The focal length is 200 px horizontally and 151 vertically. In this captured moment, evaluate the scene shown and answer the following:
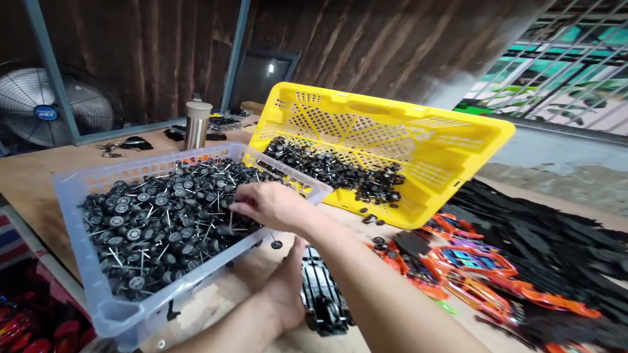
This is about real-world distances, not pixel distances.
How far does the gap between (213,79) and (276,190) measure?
83.23 inches

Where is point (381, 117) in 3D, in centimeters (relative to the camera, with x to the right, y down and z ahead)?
(18.2, -23.1, 67.8)

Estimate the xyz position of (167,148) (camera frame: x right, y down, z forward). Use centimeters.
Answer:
(-49.7, -12.2, 57.7)

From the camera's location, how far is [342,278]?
0.23 m

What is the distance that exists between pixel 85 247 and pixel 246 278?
25.0 cm

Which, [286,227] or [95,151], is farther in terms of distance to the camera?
[95,151]

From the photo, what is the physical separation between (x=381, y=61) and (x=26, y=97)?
7.350 ft

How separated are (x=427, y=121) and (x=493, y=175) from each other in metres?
2.05

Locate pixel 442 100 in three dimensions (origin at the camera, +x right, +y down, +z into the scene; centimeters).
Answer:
(90.8, -79.0, 192.9)

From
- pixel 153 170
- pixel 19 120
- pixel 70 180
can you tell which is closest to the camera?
pixel 70 180

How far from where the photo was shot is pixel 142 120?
1187 millimetres

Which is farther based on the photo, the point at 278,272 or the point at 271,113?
the point at 271,113

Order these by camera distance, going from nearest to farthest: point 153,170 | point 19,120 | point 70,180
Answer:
point 70,180 → point 153,170 → point 19,120

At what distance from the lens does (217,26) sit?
4.278 ft

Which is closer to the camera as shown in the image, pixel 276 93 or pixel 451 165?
pixel 276 93

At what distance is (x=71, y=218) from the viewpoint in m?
0.17

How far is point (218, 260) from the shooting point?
0.23 m

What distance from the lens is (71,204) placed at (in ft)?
0.63

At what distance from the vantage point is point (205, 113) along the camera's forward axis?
1.632 feet

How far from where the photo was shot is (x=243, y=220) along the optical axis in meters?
0.32

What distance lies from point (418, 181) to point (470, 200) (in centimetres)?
31.3

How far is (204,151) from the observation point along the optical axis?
1.455 ft

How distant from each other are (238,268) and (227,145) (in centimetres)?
36.0
